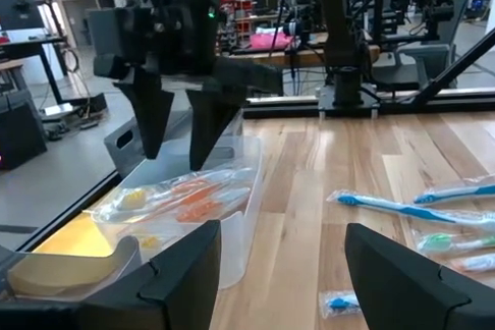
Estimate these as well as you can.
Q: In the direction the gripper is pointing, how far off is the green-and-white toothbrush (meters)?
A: 0.185
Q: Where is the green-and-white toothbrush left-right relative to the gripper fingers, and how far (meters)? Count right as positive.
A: 0.166
